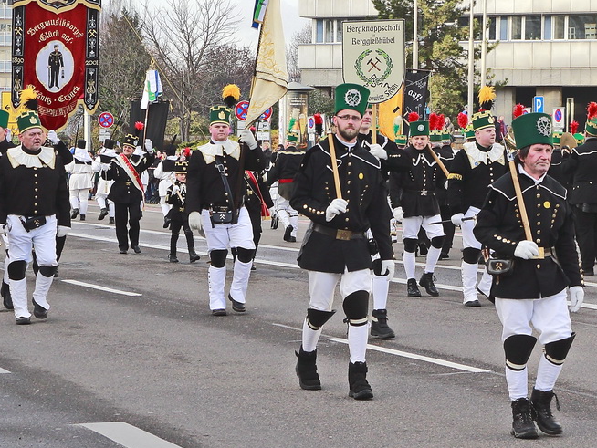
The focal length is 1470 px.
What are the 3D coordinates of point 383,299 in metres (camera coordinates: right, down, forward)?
(0.78, 0.69, 13.52)

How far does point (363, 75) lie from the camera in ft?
81.4

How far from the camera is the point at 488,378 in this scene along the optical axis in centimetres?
1091

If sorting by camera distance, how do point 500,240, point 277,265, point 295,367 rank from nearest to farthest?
point 500,240
point 295,367
point 277,265

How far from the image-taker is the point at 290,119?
65086mm

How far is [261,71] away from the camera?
20021 millimetres

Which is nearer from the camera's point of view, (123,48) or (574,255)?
(574,255)

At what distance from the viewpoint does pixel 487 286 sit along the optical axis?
53.4ft

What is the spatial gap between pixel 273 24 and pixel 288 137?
76.0 feet

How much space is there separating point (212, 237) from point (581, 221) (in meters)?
6.84

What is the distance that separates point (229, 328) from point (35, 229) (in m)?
2.19

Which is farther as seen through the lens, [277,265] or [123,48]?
[123,48]

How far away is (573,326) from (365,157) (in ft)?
15.5

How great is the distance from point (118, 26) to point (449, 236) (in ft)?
180

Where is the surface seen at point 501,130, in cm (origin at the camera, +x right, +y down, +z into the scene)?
(229, -105, 1674)

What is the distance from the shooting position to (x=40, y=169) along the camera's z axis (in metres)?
14.4

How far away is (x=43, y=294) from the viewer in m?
14.7

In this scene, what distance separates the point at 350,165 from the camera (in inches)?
403

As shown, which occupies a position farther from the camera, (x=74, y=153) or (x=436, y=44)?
(x=436, y=44)

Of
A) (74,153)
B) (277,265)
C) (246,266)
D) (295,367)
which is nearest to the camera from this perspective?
(295,367)

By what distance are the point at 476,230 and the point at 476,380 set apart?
2364 mm

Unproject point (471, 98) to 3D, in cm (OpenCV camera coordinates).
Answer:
(812, -588, 6964)

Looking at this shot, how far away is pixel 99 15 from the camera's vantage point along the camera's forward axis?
24803 mm
